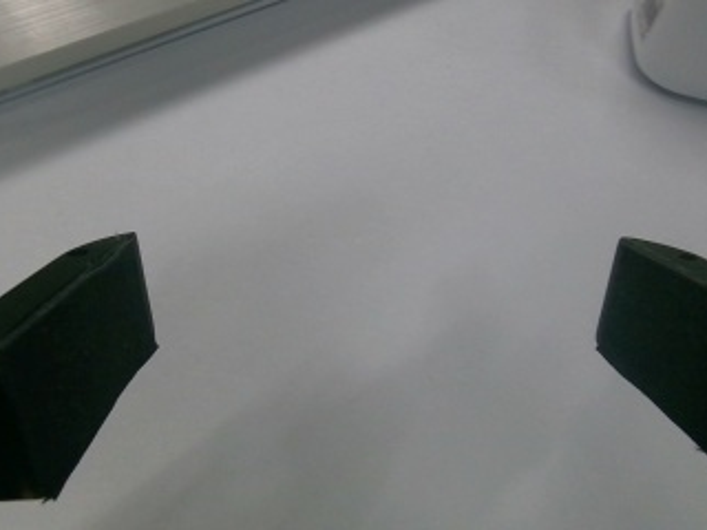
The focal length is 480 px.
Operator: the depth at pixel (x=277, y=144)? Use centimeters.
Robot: about 19.1cm
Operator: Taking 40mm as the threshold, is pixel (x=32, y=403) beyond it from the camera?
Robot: yes
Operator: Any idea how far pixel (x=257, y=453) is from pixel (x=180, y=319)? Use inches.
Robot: about 1.9in
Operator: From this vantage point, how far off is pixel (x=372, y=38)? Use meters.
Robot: about 0.242m
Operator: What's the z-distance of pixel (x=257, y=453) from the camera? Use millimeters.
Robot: about 121mm
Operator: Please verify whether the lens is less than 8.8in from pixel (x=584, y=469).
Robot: yes
